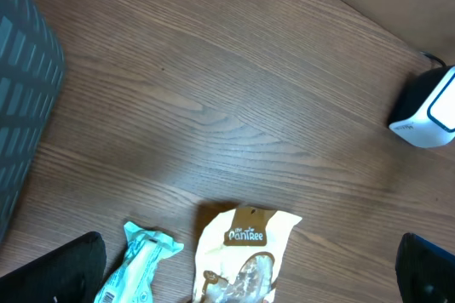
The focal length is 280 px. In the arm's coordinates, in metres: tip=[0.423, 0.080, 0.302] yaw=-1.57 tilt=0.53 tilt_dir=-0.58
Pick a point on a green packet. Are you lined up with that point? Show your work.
Green packet: pixel (153, 247)
Spot straight below the gripper: (179, 169)
Error right in the image ≈ -0.034 m
Error up in the image ≈ -0.092 m
Image right, in the arm's axes = (cos(yaw), sin(yaw)) = (cos(-1.57), sin(-1.57)) = (0.001, -1.000)
Image up, in the arm's axes = (-sin(yaw), cos(yaw)) = (1.000, 0.001)
Move = error right · image right + error up · image up = -0.034 · (0.001, -1.000) + (-0.092) · (1.000, 0.001) = (-0.092, 0.034) m
Target = tip + move = (0.423, 0.080) + (-0.092, 0.034) = (0.331, 0.114) m
Length of the move = √((-0.092)² + 0.034²) = 0.098 m
Lined up (within 0.02 m)? 0.098 ≥ 0.02, so no
